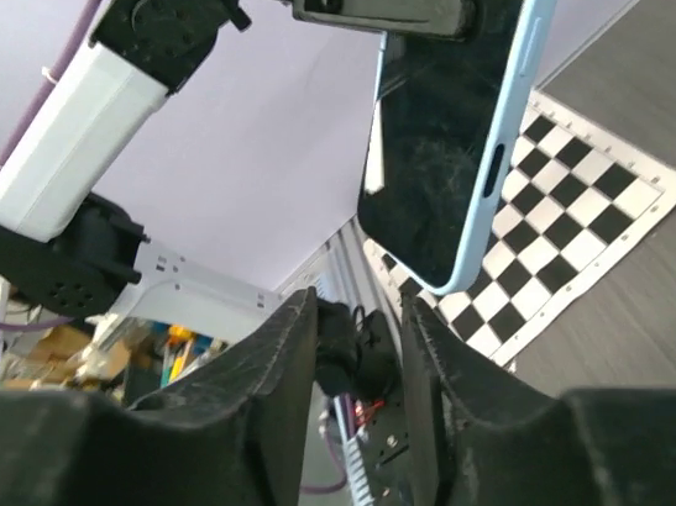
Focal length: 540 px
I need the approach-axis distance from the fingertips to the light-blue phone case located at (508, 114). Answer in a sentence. Depth-wise, along the approach, the light-blue phone case lies in front of the fingers by 5.9 centimetres.
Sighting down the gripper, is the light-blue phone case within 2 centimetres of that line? No.
